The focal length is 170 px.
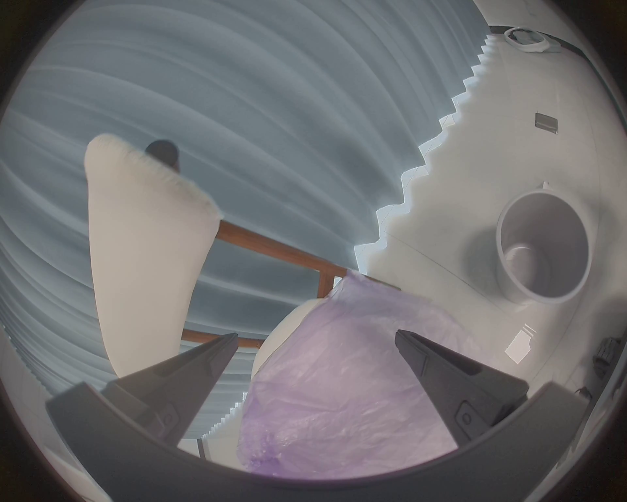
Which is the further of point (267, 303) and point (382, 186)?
point (267, 303)

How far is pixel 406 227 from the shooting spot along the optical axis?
2.150 ft

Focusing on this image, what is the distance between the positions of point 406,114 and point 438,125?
18.2 centimetres

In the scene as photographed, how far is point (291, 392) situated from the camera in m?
0.182

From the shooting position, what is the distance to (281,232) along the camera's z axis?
1.711 feet

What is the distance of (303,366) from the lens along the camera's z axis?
7.60 inches

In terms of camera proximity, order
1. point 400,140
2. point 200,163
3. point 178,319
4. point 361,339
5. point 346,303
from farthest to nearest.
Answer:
point 400,140, point 200,163, point 178,319, point 346,303, point 361,339

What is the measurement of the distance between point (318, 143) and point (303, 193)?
18.3 cm

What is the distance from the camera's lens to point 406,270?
1.961ft

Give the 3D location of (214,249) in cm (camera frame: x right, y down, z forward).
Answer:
(-31.9, -0.7, 49.8)

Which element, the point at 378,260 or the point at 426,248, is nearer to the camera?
the point at 426,248

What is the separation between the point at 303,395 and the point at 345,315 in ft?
0.386

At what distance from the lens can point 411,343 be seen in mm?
74

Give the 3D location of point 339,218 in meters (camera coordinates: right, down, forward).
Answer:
(0.092, -0.118, 0.590)

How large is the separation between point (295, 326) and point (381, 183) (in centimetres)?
57.8

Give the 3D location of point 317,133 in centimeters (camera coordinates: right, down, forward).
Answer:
(1.3, -36.9, 46.3)

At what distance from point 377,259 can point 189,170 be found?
2.455 feet

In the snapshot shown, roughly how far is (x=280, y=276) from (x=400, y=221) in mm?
555

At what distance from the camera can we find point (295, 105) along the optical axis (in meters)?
0.377

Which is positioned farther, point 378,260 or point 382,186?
point 378,260

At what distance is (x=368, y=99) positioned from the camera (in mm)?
444

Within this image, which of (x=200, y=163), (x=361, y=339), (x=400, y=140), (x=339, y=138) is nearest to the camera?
(x=361, y=339)

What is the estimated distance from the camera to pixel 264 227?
0.483 metres
